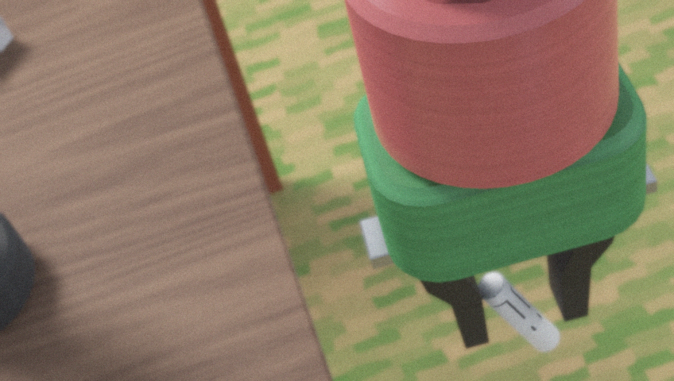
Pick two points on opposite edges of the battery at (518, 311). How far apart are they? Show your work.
Physical span ≈ 1.0 cm
Opposite edges: (508, 322), (529, 301)
Span in the image = √((529 − 508)² + (322 − 301)²) = 30 px
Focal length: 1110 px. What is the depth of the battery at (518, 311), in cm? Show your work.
Distance from the camera = focal length × physical span / span in the image = 1110 × 1.0 / 30 = 37.0 cm
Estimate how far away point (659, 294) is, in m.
1.435
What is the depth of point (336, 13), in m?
1.813
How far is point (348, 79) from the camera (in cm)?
172.8
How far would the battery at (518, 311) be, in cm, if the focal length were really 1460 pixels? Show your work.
Distance from the camera = focal length × physical span / span in the image = 1460 × 1.0 / 30 = 48.7 cm
